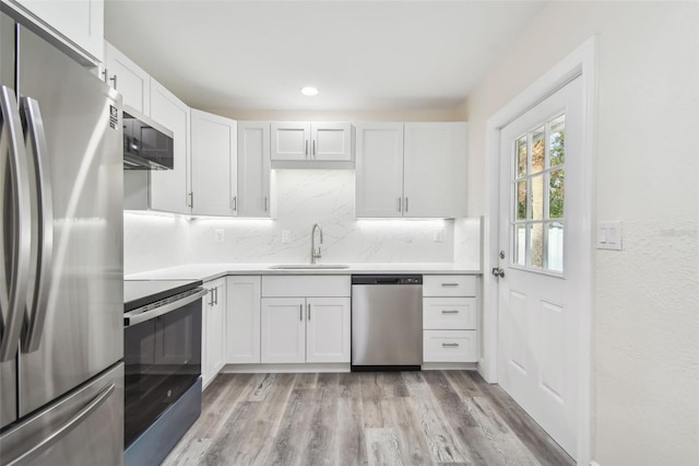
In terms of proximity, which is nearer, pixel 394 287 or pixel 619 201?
pixel 619 201

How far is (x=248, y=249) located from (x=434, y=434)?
7.72 ft

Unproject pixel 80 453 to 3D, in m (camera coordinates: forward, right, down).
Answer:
(1.03, -0.80, 0.66)

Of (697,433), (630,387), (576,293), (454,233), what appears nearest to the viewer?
(697,433)

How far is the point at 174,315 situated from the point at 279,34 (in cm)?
179

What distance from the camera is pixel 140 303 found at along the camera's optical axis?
4.86 feet

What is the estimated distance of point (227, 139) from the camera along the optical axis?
123 inches

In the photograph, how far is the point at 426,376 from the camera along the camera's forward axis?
2.82m

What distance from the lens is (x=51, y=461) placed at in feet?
3.03

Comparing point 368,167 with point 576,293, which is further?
point 368,167

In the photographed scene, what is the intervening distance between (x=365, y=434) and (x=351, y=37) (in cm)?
242

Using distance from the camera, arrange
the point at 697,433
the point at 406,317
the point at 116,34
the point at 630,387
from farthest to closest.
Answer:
1. the point at 406,317
2. the point at 116,34
3. the point at 630,387
4. the point at 697,433

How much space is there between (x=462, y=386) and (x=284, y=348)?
1.45 meters

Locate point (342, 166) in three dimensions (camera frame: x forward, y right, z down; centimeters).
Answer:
(325, -7, -62)

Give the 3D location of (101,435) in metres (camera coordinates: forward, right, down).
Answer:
(1.13, -0.82, 0.67)

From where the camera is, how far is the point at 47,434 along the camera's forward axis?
2.98ft

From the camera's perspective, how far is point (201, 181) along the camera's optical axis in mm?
2924

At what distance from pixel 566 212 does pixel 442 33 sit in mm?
1310

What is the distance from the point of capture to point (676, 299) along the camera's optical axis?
117 centimetres

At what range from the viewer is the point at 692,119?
111 cm

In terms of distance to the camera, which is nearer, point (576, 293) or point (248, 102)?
point (576, 293)

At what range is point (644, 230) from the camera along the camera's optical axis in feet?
4.22

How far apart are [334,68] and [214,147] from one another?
126 centimetres
